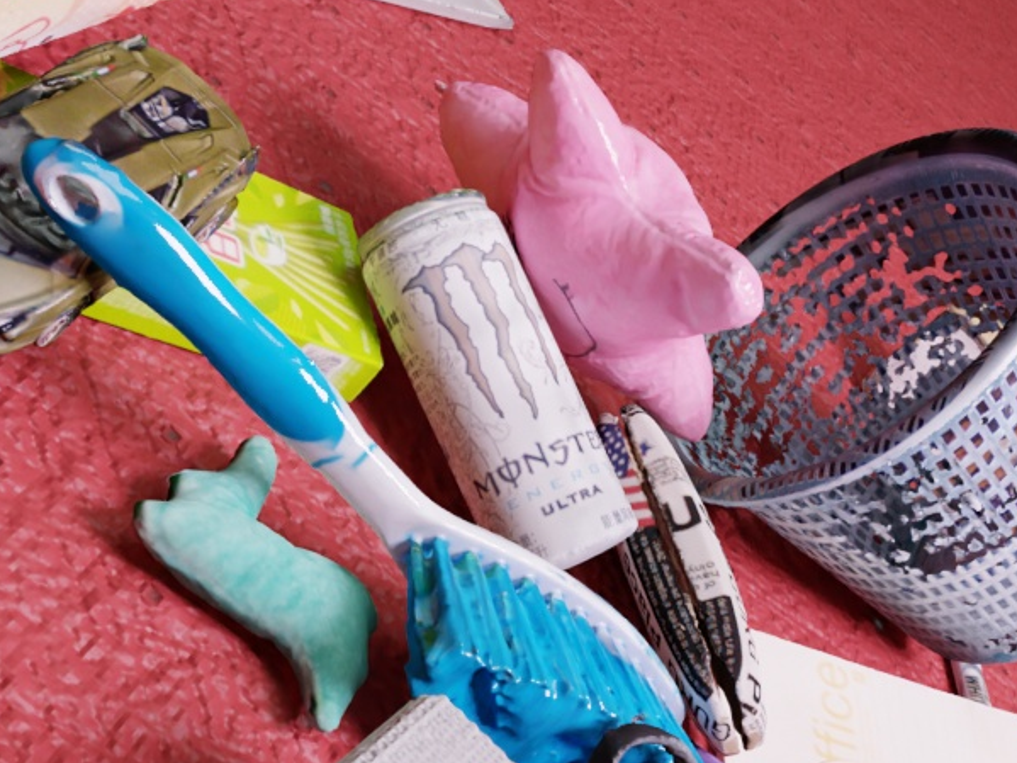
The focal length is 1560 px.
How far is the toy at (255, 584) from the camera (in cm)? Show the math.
Edges: (173, 473), (352, 700)
Actual span ≈ 9.5 cm
Span in pixels = √((352 - 173)² + (700 - 473)²) = 289 px
Distance = focal length × actual span / span in pixels = 1560 × 9.5 / 289 = 51.3 cm
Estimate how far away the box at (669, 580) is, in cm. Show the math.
Edges: (618, 413), (745, 751)
Actual span ≈ 15.0 cm
Span in pixels = √((745 - 618)² + (751 - 413)²) = 361 px
Distance = focal length × actual span / span in pixels = 1560 × 15.0 / 361 = 64.8 cm
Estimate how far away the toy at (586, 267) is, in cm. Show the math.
Edges: (447, 86), (705, 431)
Actual span ≈ 18.1 cm
Span in pixels = √((705 - 447)² + (431 - 86)²) = 431 px
Distance = focal length × actual span / span in pixels = 1560 × 18.1 / 431 = 65.5 cm
